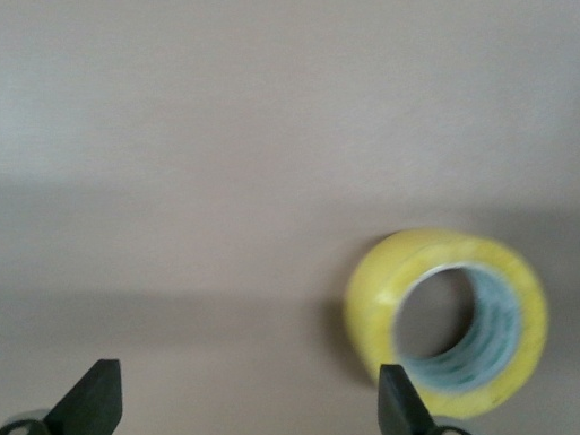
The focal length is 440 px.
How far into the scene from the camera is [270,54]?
0.274 m

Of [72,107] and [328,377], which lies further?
[328,377]

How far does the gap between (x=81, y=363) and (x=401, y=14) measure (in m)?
0.306

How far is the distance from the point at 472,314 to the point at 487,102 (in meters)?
0.144

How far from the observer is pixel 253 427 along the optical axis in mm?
297

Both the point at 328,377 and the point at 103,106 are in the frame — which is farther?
the point at 328,377

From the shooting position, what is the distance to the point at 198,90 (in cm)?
27.2

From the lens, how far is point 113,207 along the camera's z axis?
0.273m

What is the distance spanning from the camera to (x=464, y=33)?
286 mm

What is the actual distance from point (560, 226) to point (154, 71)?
0.289 meters

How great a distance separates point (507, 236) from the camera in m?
0.303

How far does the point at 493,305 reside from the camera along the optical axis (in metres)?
0.280

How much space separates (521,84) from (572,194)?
8.4cm

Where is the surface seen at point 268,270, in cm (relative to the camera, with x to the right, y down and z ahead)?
(-1.4, 3.5, 28.7)

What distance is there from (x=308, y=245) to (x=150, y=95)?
0.450ft

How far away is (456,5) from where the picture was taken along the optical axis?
0.930 feet

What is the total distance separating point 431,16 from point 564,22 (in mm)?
91

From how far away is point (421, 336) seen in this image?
303 millimetres

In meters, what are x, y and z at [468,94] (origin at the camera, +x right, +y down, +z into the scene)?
(0.117, -0.081, 0.290)

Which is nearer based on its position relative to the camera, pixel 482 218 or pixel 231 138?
pixel 231 138

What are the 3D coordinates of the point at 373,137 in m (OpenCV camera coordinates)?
(0.054, -0.052, 0.286)
